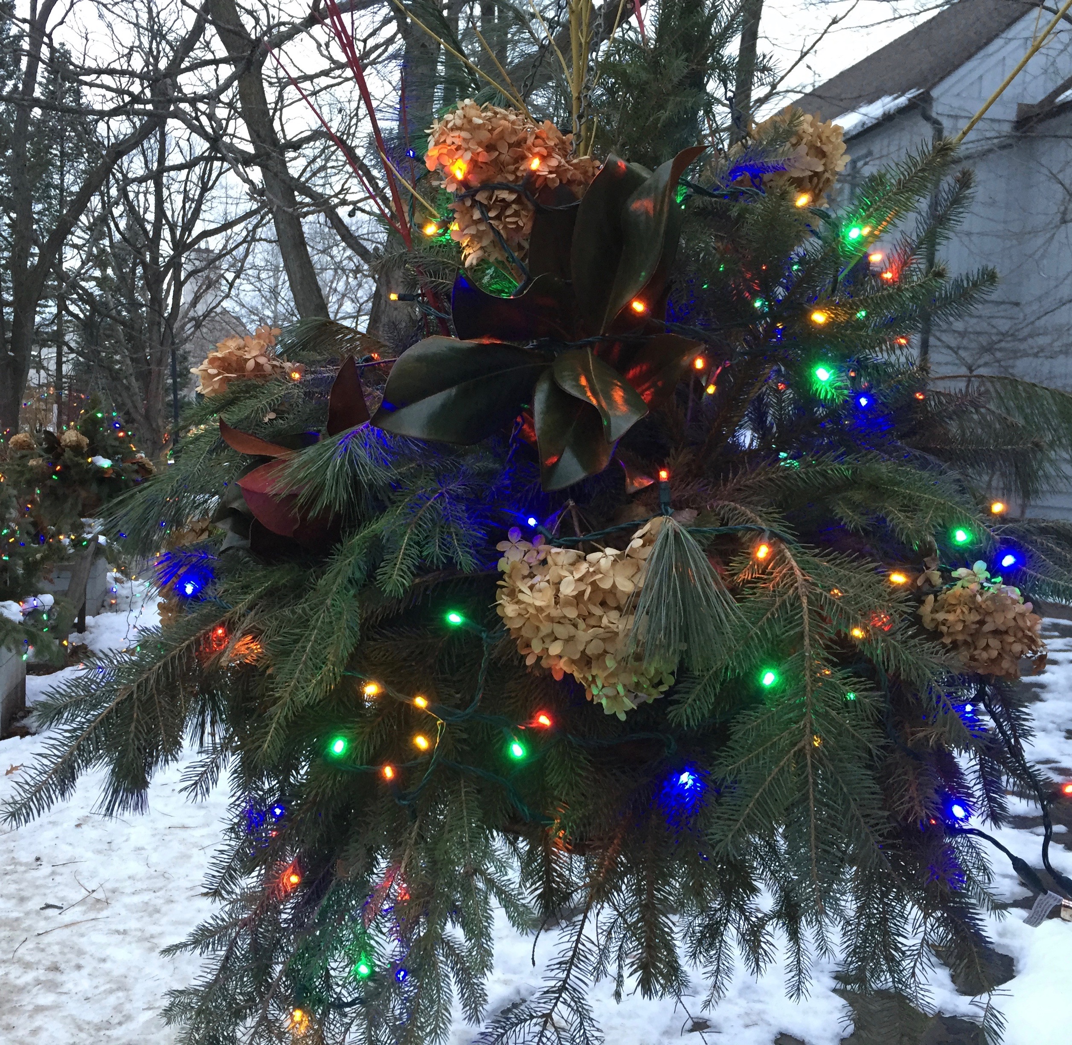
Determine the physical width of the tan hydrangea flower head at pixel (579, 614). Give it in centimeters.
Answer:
12.8cm.
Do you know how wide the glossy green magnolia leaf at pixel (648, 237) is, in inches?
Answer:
2.8in.
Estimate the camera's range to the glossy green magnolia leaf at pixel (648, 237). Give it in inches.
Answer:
35.2in.
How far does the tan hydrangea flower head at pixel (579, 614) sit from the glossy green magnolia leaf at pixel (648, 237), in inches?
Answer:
10.4in.
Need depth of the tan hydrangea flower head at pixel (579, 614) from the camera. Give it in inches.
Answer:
34.1in.
